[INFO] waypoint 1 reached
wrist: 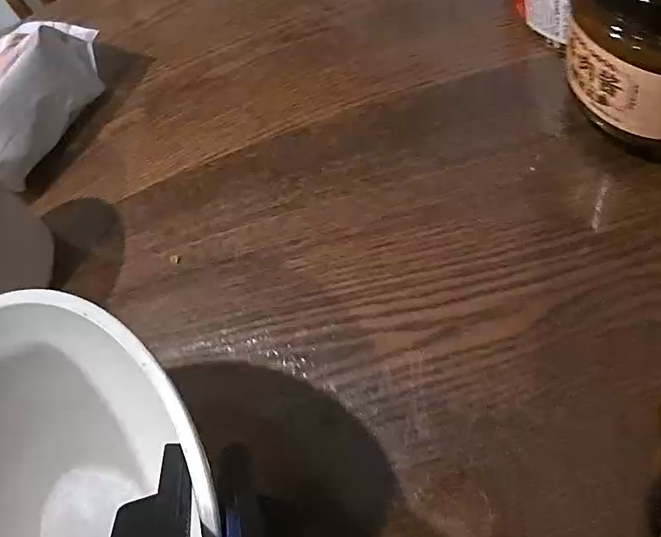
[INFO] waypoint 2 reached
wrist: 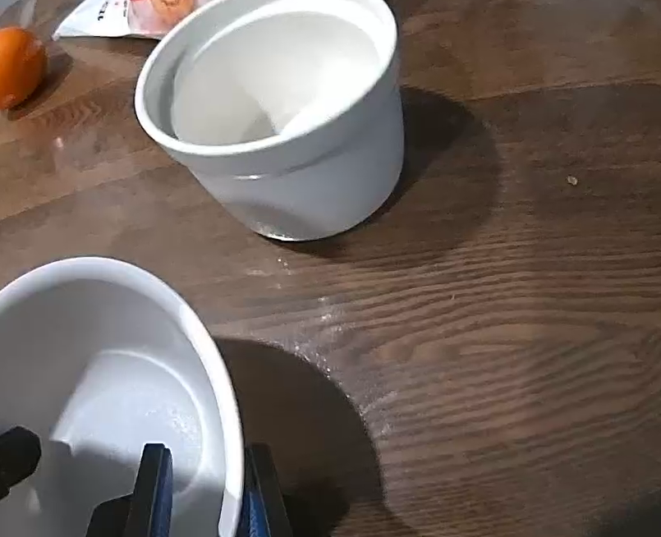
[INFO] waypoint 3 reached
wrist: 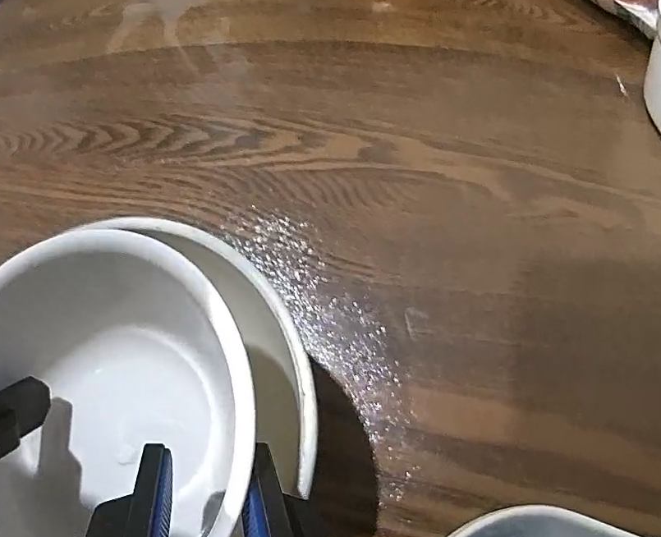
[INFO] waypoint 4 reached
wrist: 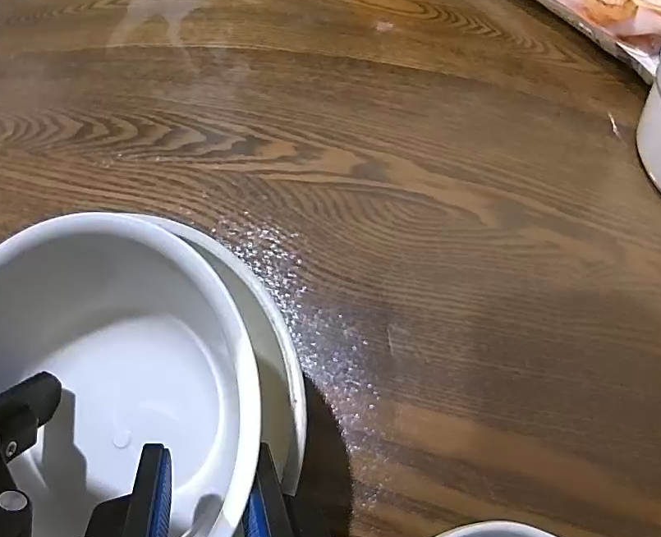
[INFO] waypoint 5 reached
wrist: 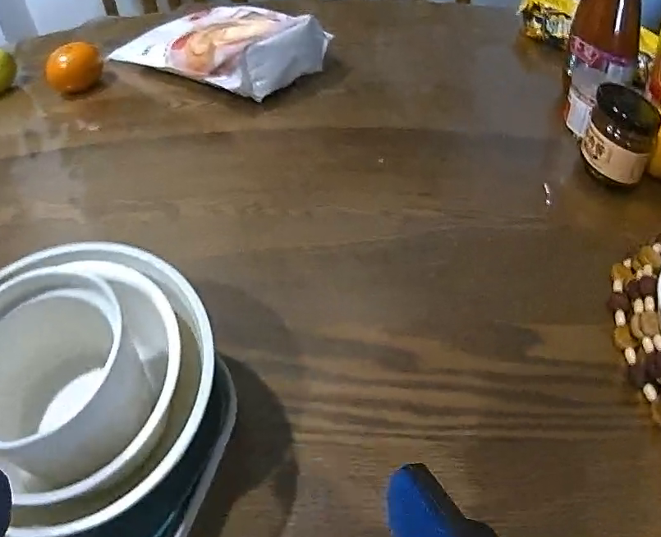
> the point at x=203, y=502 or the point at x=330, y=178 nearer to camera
point at x=203, y=502
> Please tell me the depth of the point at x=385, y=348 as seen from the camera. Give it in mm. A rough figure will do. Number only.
272
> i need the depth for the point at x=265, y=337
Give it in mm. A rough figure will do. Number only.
275
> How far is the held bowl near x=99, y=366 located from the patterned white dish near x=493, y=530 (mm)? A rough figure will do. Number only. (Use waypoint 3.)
140
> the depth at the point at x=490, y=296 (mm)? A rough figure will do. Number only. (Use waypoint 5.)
298
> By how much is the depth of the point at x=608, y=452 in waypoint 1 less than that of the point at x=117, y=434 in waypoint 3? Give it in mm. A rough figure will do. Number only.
21
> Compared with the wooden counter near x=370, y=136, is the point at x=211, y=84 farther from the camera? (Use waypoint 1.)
yes
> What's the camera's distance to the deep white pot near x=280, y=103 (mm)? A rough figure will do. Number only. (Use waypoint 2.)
189
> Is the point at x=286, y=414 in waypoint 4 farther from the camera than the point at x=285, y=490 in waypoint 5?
no
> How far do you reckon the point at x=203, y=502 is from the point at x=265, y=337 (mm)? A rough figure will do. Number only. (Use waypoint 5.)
97
